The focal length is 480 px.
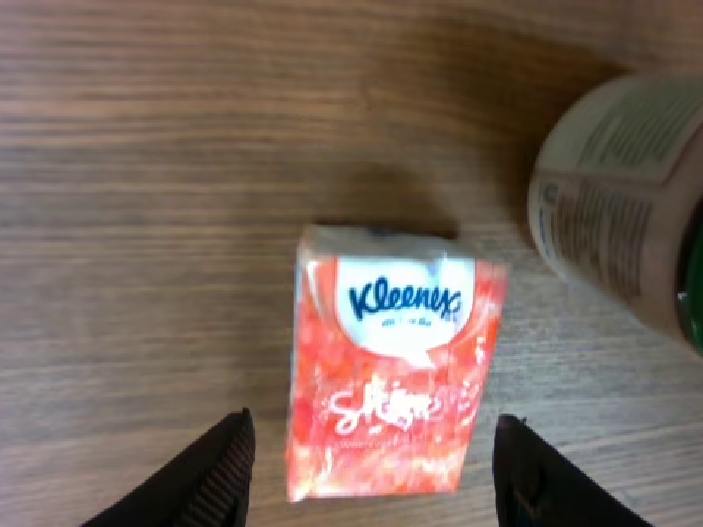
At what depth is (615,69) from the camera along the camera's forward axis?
0.137 metres

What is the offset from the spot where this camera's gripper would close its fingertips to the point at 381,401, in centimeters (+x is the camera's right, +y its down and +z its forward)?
(0.3, 0.0, 2.5)

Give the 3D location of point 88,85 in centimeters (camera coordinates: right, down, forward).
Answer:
(-6.1, -4.1, 11.2)

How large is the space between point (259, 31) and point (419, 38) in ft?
0.134

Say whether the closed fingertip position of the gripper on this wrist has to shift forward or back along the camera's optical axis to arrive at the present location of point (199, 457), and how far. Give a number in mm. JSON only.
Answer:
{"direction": "back", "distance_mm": 22}

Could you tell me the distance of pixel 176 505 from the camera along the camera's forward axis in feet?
0.202

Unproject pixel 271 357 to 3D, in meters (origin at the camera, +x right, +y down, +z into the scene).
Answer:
(-0.024, 0.029, 0.146)

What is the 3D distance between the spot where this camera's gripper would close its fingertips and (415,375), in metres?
0.027

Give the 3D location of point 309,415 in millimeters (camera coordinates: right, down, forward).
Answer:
(-10, 38, 118)

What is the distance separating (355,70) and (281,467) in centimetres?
12.6

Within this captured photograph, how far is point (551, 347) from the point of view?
167 mm

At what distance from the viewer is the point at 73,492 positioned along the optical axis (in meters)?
0.147

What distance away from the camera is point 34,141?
4.48 inches

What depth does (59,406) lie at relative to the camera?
0.449ft

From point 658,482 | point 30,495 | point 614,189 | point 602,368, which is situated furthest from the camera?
point 658,482

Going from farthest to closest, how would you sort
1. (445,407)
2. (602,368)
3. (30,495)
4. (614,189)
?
1. (602,368)
2. (30,495)
3. (445,407)
4. (614,189)

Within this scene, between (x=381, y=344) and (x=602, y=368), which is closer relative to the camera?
(x=381, y=344)

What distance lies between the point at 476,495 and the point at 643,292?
0.405 feet

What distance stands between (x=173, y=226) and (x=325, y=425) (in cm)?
6.5

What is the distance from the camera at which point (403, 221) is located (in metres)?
0.140

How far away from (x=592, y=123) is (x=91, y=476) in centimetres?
17.3

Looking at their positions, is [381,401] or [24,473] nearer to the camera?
[381,401]

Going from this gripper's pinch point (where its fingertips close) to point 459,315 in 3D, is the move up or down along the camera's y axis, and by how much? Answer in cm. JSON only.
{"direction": "up", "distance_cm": 2.2}

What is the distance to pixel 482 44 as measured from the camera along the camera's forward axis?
0.418 ft

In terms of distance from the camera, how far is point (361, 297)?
0.110 m

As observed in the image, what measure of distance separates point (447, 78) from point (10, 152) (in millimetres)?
110

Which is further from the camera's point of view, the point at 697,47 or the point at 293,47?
the point at 697,47
